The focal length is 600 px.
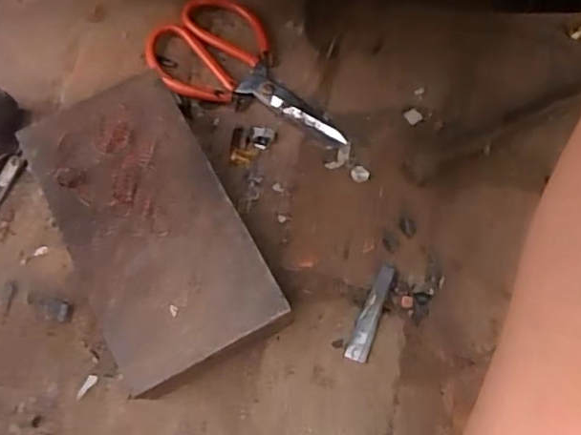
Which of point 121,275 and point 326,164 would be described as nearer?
point 121,275

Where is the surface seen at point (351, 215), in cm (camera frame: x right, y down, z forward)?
(5.0, -0.2, 49.3)

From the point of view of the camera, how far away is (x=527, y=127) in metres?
0.51

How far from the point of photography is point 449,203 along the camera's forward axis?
0.49 m

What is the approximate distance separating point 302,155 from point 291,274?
105 millimetres

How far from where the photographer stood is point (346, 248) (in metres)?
0.48

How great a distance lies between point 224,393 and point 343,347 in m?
0.10

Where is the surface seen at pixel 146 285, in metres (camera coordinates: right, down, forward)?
(-0.100, 0.048, 0.425)

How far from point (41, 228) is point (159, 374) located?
0.19 m

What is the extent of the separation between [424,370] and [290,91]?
0.871ft

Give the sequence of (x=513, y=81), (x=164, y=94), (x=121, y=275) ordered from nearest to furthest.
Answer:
1. (x=121, y=275)
2. (x=164, y=94)
3. (x=513, y=81)

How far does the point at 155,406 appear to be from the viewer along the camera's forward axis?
454 millimetres

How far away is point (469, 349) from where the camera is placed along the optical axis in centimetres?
45.1

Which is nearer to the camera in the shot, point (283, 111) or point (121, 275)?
point (121, 275)

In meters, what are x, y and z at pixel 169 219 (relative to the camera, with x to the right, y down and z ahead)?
(-0.088, 0.002, 0.441)

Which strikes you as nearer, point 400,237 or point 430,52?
point 400,237

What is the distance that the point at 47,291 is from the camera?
48.6 cm

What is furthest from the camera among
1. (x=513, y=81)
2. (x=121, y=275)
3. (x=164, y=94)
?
(x=513, y=81)

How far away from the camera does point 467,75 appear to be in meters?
0.54

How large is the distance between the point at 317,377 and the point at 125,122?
243 millimetres

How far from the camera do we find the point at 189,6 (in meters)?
0.56

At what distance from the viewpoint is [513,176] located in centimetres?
49.5

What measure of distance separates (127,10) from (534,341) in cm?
49.2
